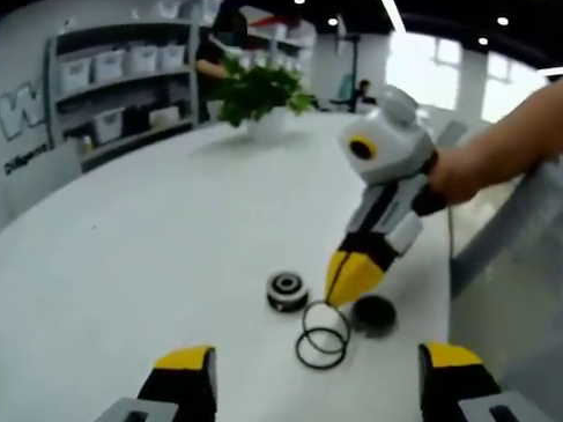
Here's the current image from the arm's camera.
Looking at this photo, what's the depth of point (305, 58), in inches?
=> Roughly 157.0 in from the viewpoint.
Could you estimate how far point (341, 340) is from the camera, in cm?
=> It's 19.3 cm away.
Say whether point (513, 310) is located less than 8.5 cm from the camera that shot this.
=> No
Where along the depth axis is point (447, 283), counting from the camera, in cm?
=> Roughly 23.8 cm.
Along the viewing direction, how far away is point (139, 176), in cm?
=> About 63.0 cm from the camera.
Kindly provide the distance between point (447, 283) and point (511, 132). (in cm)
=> Somewhere around 19.9 cm.
